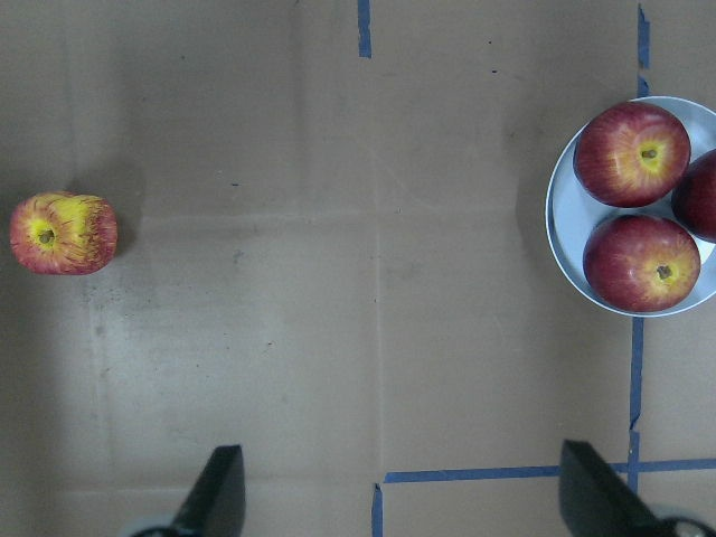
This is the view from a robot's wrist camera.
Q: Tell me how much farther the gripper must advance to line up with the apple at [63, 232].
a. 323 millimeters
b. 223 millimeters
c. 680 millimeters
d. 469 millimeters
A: b
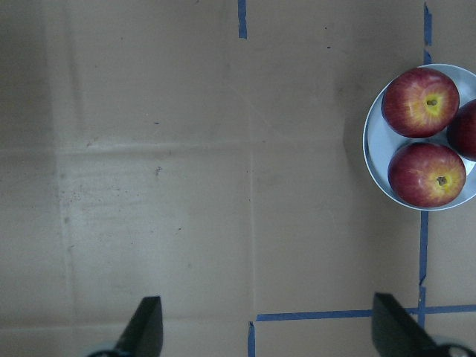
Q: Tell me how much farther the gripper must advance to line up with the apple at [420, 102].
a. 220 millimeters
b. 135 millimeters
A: a
